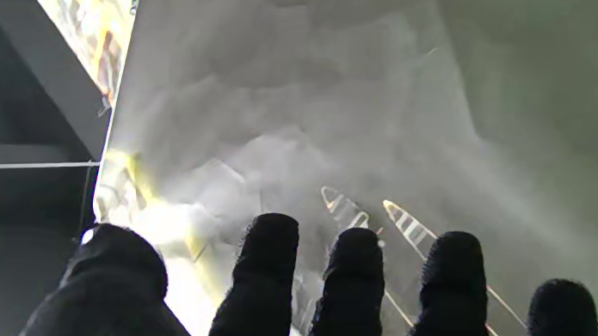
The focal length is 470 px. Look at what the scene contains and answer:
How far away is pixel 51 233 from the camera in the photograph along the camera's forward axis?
3.73 metres

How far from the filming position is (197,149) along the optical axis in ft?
3.26

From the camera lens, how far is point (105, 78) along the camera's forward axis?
1.73m

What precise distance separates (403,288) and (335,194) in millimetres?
185

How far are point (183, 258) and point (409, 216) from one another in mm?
590

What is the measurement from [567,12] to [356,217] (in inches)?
15.66

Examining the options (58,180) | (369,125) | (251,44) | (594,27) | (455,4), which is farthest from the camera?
(58,180)

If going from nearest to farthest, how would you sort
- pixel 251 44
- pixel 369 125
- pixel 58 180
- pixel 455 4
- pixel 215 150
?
1. pixel 455 4
2. pixel 369 125
3. pixel 251 44
4. pixel 215 150
5. pixel 58 180

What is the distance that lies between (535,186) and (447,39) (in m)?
0.22

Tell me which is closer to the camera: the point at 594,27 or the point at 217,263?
the point at 594,27

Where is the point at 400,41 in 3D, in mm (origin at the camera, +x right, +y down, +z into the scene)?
(144, -177, 666)

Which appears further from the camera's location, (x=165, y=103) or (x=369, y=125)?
(x=165, y=103)

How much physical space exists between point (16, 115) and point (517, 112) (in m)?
4.59

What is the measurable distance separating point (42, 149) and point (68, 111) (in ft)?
1.59

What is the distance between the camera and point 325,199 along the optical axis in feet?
2.57

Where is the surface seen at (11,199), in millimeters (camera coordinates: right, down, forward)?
(-2062, 235, 3475)

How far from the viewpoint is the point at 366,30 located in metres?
0.70

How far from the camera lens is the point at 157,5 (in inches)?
38.90

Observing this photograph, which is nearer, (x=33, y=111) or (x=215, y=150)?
(x=215, y=150)

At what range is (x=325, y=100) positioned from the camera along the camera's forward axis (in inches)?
30.01

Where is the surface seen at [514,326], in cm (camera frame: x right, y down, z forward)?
(27.7, 20.3, 57.7)

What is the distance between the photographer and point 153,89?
3.461 ft

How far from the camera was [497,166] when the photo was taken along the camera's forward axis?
58.7 centimetres
